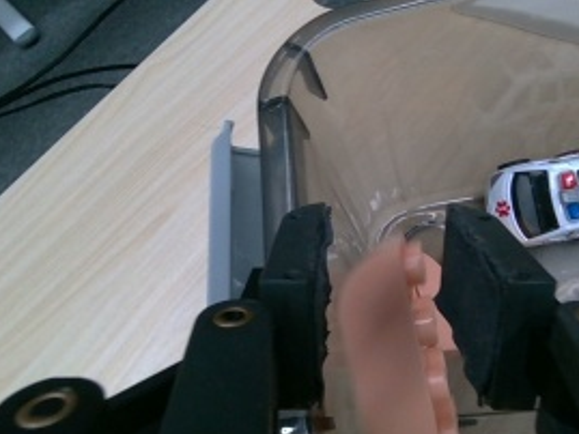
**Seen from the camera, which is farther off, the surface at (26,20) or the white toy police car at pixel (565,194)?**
surface at (26,20)

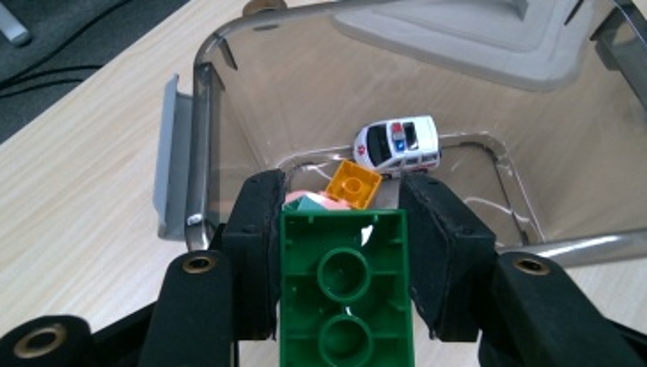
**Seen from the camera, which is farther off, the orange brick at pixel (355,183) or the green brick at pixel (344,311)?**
orange brick

